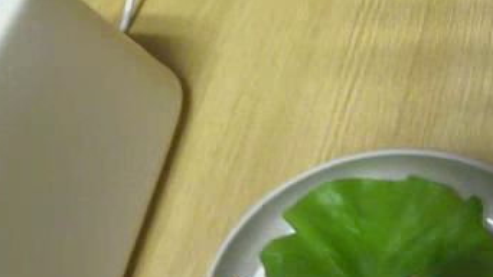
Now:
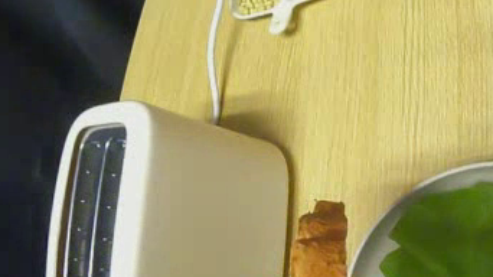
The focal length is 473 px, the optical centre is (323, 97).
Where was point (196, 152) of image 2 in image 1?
[72, 37]
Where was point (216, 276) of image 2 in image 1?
[47, 212]
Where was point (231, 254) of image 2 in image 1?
[73, 189]
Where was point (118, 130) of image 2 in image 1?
out of view
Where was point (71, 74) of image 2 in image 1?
out of view
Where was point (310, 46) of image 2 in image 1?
out of view
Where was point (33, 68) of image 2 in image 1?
out of view
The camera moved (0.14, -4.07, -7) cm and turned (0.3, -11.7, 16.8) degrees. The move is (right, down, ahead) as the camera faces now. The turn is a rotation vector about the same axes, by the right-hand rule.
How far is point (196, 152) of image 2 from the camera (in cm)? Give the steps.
In image 1: (72, 37)
Lens distortion: too large to triangulate
Estimated depth ≈ 30.4 cm
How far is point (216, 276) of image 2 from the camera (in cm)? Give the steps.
In image 1: (47, 212)
Lens distortion: too large to triangulate
Estimated depth ≈ 29.7 cm
